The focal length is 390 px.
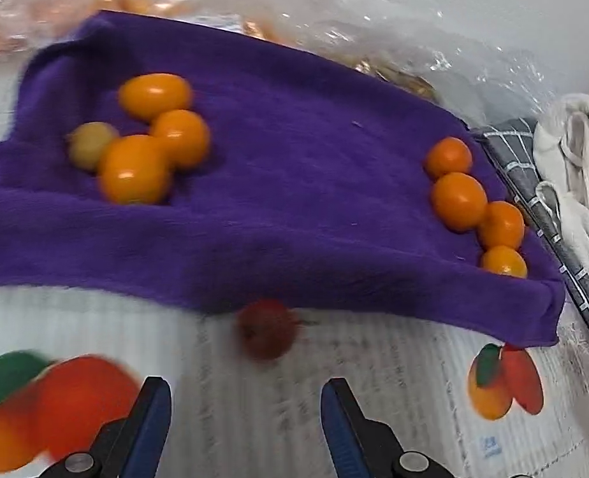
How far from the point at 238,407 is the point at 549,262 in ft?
0.79

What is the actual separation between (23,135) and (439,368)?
0.745ft

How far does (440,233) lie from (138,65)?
24.2 cm

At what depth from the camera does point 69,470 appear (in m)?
0.06

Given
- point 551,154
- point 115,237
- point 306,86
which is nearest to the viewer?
point 115,237

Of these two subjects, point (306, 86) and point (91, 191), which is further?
point (306, 86)

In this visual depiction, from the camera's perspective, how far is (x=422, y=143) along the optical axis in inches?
13.38

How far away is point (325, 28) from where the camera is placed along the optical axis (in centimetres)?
31.4

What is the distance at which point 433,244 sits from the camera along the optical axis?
0.808 feet

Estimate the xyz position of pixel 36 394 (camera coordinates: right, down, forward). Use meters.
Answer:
(-0.088, 0.052, 0.106)

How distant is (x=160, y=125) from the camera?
0.584 ft

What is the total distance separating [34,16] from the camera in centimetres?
20.0

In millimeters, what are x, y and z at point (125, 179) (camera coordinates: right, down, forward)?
(-69, -26, 150)

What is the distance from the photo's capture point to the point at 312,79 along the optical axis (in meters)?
0.30

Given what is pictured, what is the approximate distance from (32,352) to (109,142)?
99 millimetres

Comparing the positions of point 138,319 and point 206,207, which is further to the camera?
point 206,207

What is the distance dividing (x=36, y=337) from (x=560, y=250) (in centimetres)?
41.0

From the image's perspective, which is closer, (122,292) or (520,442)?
(122,292)

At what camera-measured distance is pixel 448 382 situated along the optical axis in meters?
0.18

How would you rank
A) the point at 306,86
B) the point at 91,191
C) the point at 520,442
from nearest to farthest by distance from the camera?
1. the point at 91,191
2. the point at 520,442
3. the point at 306,86

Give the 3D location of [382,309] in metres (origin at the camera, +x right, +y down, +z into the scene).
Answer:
(0.044, 0.034, 0.190)

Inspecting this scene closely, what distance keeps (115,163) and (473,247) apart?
0.24 meters

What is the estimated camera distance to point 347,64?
33.0 centimetres
